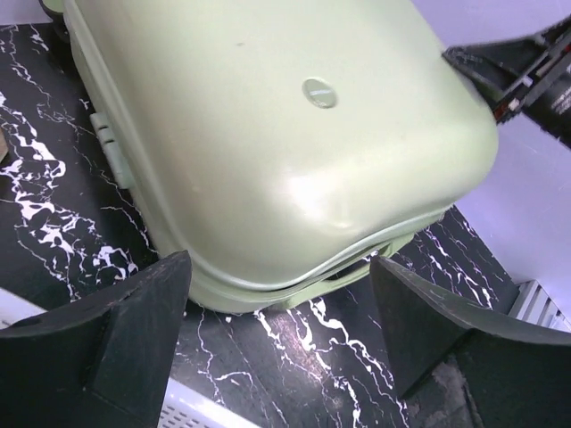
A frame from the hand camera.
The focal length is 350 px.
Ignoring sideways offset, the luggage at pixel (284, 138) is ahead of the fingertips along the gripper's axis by 11.8 cm.
